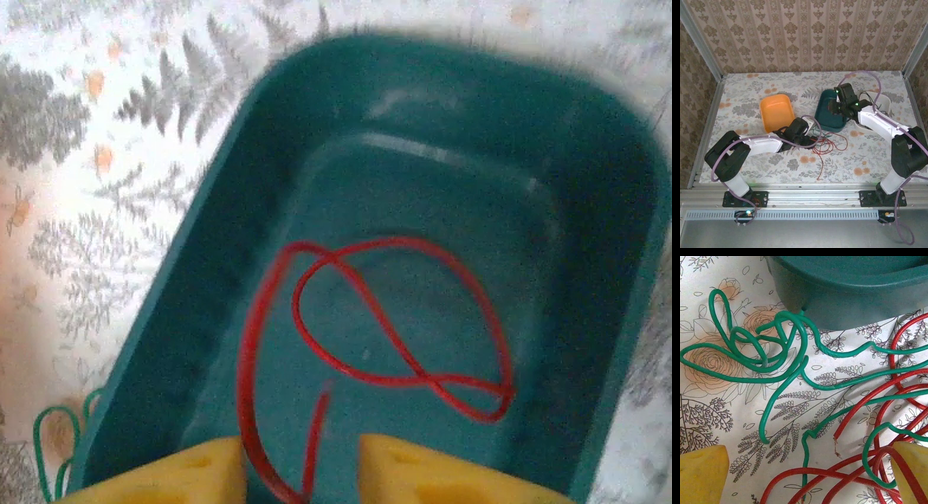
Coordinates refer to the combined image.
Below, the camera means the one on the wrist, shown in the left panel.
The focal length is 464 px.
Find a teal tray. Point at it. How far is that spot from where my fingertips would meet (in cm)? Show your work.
Where the fingertips would meet: pixel (302, 459), depth ≈ 9.3 cm
Teal tray: pixel (215, 255), depth ≈ 20.7 cm
Forward = object depth - fingertip depth = 20.7 - 9.3 = 11.4 cm
Right of the fingertips ≈ -3.7 cm
Down from the fingertips ≈ -4.8 cm
Distance = √(forward² + right² + down²) = √(11.4² + (-3.7)² + (-4.8)²) = 12.9 cm
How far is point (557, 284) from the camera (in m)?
0.209
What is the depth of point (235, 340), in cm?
23.4
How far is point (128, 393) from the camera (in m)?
0.182
